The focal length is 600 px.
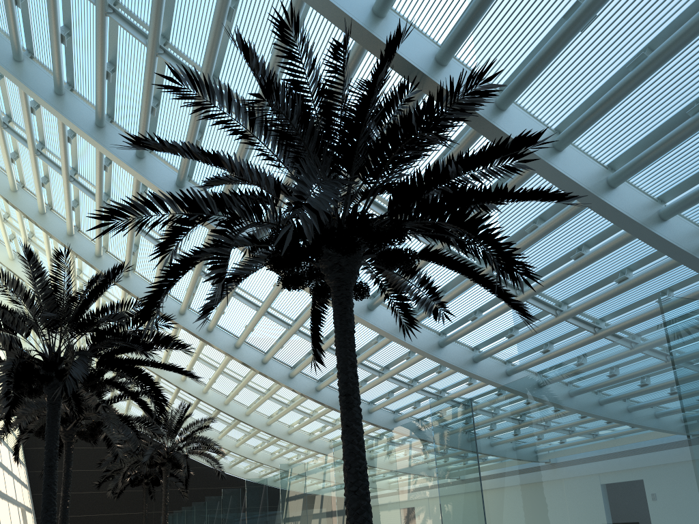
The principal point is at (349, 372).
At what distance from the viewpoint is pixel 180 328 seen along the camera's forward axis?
19.4 meters

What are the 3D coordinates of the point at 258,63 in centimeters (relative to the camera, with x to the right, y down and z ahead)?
(-94, -320, 615)

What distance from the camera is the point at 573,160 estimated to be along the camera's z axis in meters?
8.02

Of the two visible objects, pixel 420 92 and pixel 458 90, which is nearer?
pixel 458 90

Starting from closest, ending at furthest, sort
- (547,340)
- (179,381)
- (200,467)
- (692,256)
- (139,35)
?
(692,256), (139,35), (547,340), (179,381), (200,467)

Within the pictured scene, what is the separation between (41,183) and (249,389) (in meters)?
9.17

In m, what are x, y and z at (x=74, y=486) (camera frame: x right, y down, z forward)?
(-15.01, 6.20, 32.51)

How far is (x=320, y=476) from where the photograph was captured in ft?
34.8

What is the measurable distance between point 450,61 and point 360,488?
5431 millimetres

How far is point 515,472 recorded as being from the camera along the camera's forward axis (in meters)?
5.65

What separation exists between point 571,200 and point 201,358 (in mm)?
16725

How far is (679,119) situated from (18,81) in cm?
1173

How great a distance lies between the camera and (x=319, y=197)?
5046 mm

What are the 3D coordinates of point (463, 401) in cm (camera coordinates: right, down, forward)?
(121, 31, 634)

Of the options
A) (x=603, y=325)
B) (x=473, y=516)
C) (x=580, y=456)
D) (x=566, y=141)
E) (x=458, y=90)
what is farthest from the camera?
(x=603, y=325)

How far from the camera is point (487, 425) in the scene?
6097 mm

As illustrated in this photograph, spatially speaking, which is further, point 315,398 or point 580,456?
point 315,398

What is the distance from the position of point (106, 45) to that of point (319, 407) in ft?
45.2

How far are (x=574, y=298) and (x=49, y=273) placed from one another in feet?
58.4

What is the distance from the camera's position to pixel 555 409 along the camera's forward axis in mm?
5193

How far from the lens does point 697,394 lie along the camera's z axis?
3.56 metres

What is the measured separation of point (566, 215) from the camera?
29.3 ft
